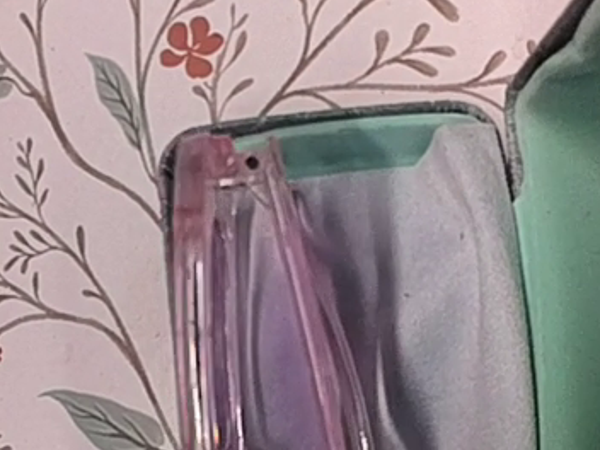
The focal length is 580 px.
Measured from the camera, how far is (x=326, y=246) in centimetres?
11.5

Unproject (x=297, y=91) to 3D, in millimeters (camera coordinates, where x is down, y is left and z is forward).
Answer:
(-30, 0, 130)

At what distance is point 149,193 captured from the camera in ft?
0.433

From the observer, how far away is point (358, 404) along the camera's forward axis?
110mm

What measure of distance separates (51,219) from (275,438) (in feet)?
0.250

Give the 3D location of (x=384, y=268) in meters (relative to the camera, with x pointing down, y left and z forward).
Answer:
(0.008, -0.017, 0.114)

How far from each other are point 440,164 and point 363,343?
3.8 cm

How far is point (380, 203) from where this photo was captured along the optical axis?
0.374 ft

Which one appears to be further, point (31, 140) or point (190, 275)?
point (31, 140)

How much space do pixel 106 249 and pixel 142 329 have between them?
0.021 m

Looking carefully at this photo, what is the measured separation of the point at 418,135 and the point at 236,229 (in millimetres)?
40

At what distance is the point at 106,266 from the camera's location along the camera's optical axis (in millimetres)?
132

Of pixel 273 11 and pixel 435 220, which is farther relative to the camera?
pixel 273 11

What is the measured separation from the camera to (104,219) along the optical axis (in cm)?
13.3

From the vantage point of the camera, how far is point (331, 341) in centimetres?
11.3

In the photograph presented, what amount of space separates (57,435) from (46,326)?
28 mm

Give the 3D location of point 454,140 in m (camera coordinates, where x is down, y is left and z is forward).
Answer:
(-0.017, -0.030, 0.110)

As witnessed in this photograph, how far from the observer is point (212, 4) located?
13.5cm

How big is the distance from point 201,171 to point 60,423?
0.072 metres

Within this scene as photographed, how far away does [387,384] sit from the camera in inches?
4.37
